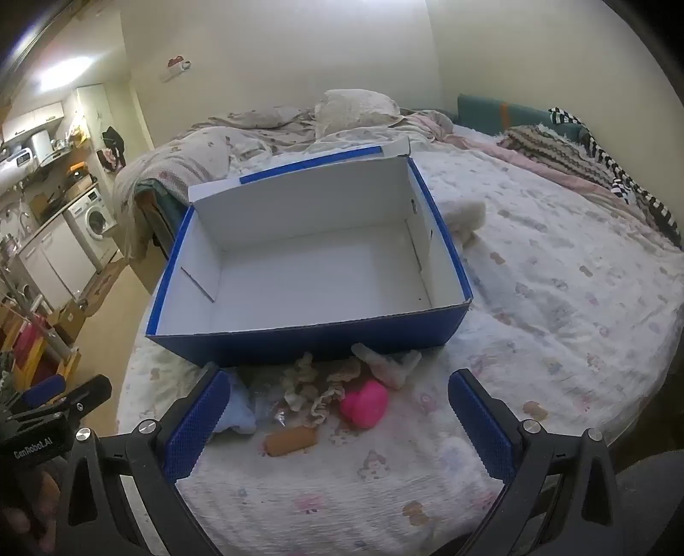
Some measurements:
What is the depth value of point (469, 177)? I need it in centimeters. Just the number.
64.3
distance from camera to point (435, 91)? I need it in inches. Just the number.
54.8
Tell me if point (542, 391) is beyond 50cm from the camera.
no
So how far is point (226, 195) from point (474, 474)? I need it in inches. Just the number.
18.4
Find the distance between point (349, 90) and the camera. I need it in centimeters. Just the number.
106.4
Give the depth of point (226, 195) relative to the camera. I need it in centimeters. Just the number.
35.0
